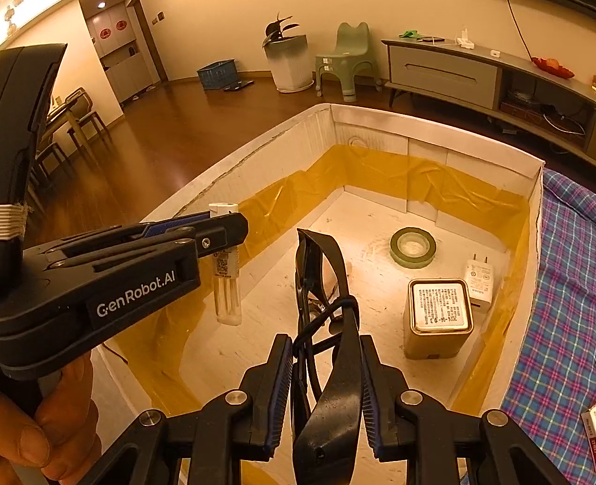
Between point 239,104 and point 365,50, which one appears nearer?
point 365,50

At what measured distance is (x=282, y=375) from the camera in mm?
85

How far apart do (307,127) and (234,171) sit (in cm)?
9.2

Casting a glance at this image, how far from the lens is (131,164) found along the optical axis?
1.953 meters

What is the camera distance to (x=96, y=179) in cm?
201.9

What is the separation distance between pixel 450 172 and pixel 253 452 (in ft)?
0.887

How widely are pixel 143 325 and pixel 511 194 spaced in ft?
1.092

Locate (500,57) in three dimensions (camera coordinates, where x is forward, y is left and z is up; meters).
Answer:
(0.900, -0.911, 0.907)

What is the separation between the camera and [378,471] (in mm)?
145

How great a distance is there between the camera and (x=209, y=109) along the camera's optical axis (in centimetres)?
230.5

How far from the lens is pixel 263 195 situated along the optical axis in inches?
10.06

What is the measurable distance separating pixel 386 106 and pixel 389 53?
1.219ft

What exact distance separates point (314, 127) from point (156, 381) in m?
0.266

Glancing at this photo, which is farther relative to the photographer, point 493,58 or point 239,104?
point 239,104

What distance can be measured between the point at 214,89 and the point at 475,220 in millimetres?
3248

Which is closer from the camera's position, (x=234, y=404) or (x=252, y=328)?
(x=234, y=404)

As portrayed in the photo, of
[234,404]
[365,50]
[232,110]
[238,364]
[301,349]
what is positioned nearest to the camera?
[234,404]

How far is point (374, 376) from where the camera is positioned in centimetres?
8.1

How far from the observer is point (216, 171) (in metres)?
0.210

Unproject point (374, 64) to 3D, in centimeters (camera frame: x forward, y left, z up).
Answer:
(165.5, -48.8, 122.9)

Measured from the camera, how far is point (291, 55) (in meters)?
1.836

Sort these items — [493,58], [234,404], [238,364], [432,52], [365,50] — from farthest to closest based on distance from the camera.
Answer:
[365,50] > [432,52] > [493,58] > [238,364] > [234,404]

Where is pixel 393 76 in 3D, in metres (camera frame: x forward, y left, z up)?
(1.367, -0.510, 0.943)
